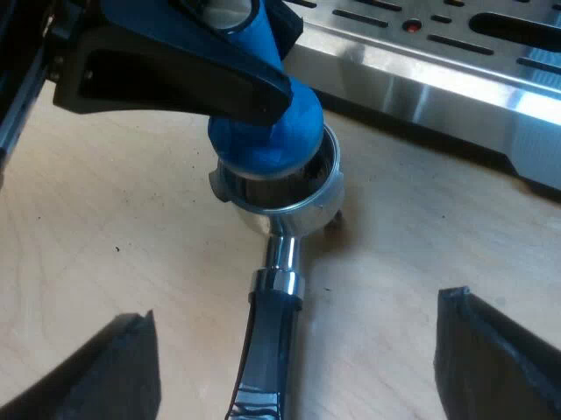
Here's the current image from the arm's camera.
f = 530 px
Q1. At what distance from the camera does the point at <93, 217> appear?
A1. 33.9 cm

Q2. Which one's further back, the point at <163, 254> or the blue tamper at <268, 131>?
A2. the point at <163, 254>

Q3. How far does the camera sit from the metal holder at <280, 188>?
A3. 24.2 cm

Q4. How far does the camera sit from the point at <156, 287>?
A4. 30.1 cm

